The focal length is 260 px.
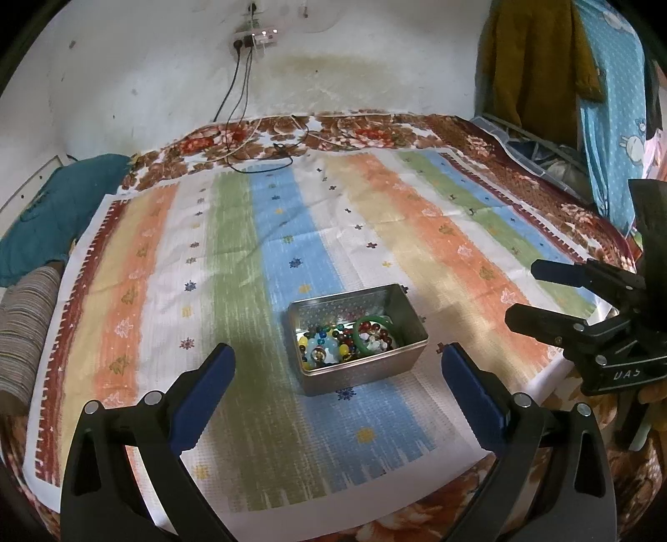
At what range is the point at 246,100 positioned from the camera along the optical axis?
2.614 ft

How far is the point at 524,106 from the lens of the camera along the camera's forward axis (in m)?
0.800

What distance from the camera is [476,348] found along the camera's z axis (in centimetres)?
31.3

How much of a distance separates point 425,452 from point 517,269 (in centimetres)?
41.5

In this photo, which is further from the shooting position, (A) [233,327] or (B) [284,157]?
(B) [284,157]

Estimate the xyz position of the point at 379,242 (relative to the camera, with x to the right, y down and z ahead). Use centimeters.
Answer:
(7.7, -6.2, 47.2)

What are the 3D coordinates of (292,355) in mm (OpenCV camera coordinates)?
(-58, 101, 309)

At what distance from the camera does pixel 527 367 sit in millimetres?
285

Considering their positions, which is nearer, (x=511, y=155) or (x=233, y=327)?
(x=233, y=327)

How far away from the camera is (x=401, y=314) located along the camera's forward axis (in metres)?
0.316

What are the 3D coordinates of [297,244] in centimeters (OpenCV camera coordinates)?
(-7.5, -5.6, 46.1)

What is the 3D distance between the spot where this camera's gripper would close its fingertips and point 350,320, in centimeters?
21.5

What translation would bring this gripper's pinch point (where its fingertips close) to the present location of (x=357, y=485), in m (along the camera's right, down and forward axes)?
(0.019, 0.172, 0.059)

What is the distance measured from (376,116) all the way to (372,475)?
1.206 m

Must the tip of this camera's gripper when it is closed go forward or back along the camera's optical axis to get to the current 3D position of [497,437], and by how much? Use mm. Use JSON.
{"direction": "back", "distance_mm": 75}

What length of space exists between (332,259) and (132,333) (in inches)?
14.21

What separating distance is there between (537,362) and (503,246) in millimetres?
299

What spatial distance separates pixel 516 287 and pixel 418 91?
3.501ft

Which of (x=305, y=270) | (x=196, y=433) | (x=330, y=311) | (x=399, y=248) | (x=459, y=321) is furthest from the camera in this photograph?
(x=399, y=248)

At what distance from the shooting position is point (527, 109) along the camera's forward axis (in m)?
0.791

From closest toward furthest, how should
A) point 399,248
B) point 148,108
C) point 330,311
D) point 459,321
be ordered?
point 330,311 < point 459,321 < point 399,248 < point 148,108

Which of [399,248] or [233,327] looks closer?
[233,327]

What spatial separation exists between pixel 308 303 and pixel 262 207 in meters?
0.337

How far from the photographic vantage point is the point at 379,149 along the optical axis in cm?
83.5

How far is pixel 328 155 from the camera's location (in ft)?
2.502

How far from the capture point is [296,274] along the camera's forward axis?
41.2 cm

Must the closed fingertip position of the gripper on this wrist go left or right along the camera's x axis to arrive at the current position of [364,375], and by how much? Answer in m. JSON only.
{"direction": "right", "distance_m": 0.030}
